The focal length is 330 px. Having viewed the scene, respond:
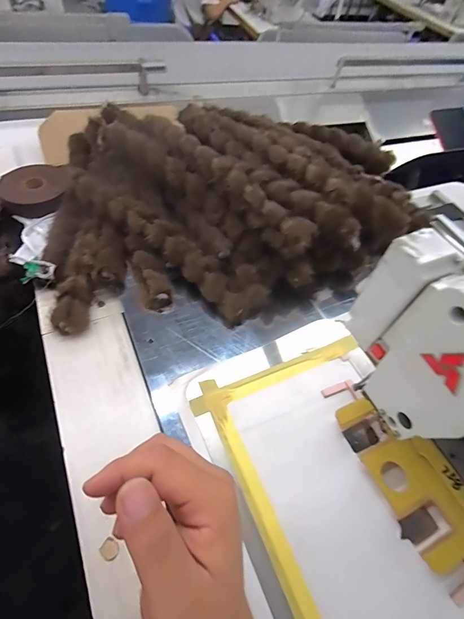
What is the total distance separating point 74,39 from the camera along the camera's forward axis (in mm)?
1193

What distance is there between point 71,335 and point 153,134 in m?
0.385

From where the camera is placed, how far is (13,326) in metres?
0.564

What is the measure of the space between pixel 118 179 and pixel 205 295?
326mm

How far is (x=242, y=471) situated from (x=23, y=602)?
0.927ft

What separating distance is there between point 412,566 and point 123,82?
1.259 metres

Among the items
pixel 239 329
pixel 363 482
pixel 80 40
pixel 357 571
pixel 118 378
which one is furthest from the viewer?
pixel 80 40

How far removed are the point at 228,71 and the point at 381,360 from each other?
163.2 cm

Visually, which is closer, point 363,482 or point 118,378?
point 363,482

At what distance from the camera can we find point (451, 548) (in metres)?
0.353

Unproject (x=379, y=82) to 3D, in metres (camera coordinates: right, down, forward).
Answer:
(0.561, -0.865, 1.278)

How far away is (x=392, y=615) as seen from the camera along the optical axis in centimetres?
33.0

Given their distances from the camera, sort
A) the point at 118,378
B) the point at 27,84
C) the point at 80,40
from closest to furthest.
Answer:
the point at 118,378 < the point at 27,84 < the point at 80,40

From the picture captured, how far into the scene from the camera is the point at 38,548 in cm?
40.2

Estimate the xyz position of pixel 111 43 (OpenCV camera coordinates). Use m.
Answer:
(-0.446, -0.983, 1.239)

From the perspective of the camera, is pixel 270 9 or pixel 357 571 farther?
pixel 270 9

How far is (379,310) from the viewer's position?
0.332 metres

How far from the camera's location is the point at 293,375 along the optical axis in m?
0.473

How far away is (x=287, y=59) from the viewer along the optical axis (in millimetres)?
1538

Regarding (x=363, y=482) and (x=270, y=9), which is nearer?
(x=363, y=482)

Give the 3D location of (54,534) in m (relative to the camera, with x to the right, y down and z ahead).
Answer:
(-0.219, 0.277, 0.413)

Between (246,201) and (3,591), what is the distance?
0.578 meters

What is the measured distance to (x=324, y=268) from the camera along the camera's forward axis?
0.575 m
